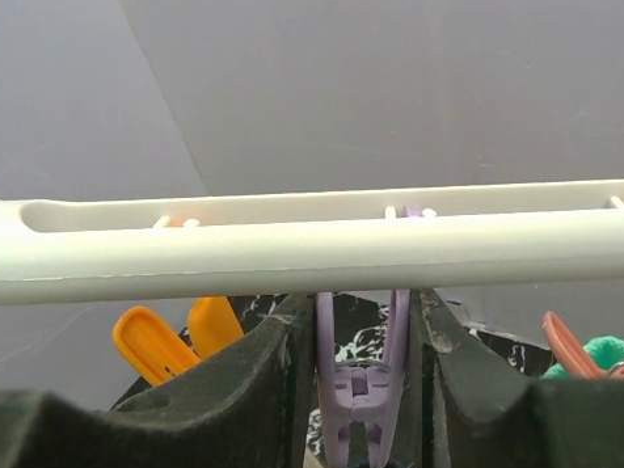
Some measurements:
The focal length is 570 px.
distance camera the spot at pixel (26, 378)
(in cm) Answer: Around 68.9 cm.
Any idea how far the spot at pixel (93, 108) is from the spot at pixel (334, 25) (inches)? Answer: Around 12.0 in.
